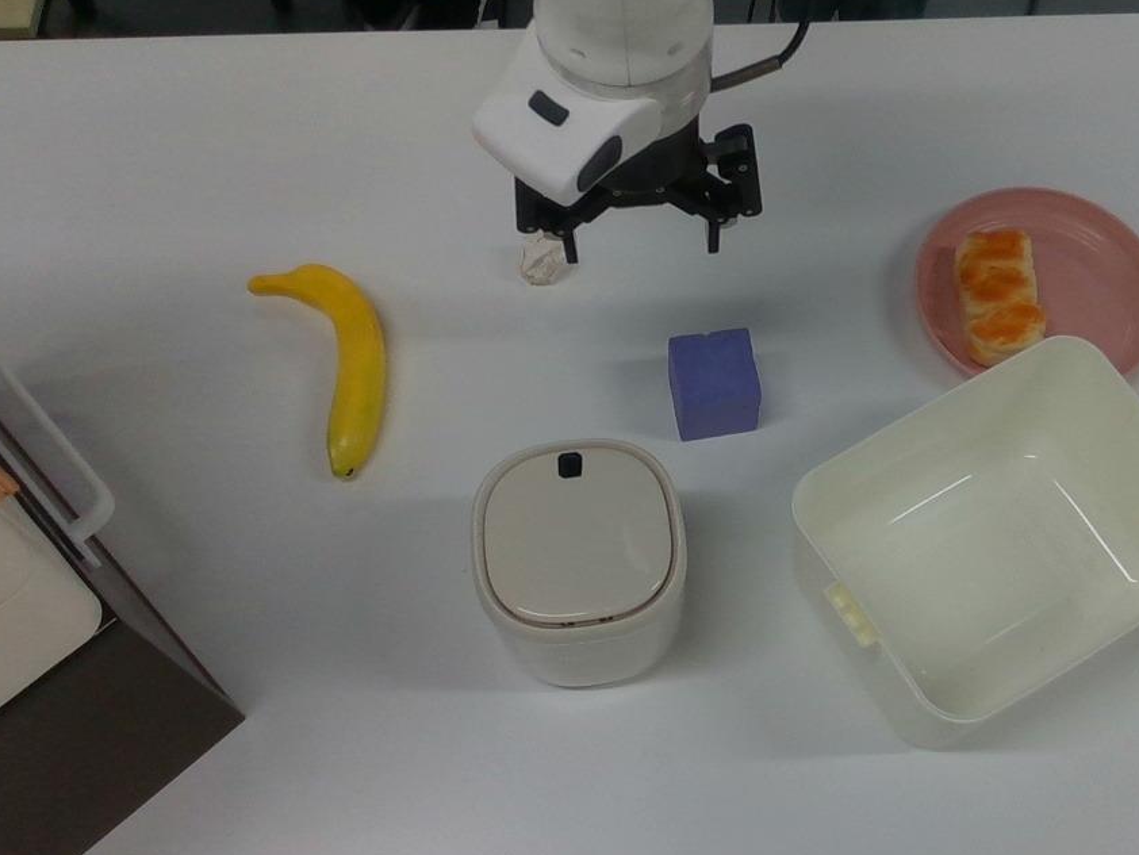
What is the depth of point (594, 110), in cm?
58.4
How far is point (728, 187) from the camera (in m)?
0.752
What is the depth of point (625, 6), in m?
0.530
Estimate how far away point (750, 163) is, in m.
0.701
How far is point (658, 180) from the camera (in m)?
0.669
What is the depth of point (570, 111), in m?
0.586
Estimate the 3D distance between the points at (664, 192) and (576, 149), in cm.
13.0
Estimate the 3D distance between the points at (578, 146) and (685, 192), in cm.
14.2
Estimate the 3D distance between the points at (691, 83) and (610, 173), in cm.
8.0
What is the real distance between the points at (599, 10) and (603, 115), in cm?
6.1
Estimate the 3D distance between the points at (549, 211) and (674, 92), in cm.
17.1
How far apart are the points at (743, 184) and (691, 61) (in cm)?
14.1
